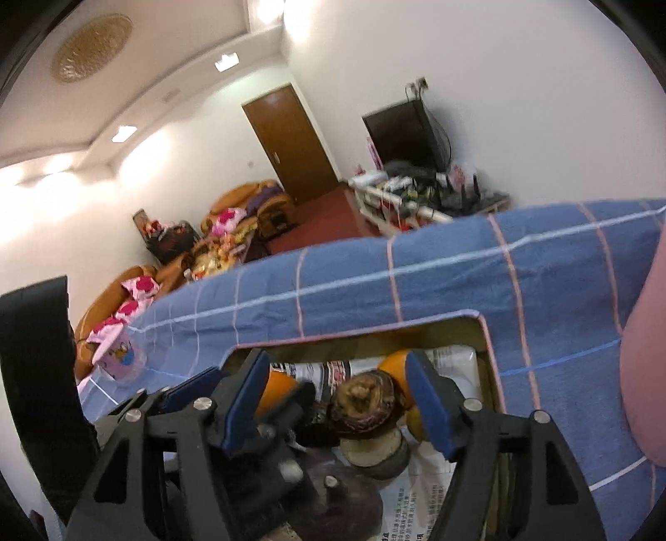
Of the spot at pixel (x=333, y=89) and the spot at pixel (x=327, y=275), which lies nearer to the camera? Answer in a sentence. The spot at pixel (x=327, y=275) is nearer.
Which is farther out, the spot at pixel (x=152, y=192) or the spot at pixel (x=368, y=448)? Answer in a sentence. The spot at pixel (x=152, y=192) is more distant.
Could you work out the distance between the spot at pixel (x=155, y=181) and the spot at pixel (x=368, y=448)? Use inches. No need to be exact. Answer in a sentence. It comes to 193 inches.
